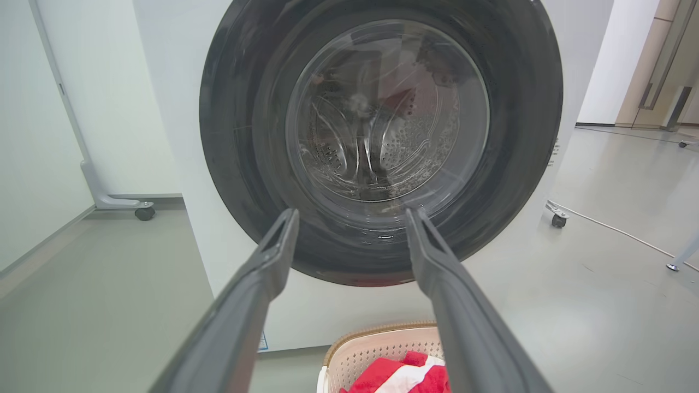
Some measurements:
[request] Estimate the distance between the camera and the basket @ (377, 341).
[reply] approximately 18.9 in
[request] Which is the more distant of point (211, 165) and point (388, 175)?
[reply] point (388, 175)
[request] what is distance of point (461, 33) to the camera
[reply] approximately 12.5 in
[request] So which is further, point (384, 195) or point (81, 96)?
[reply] point (81, 96)
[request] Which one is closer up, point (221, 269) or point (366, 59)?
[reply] point (366, 59)
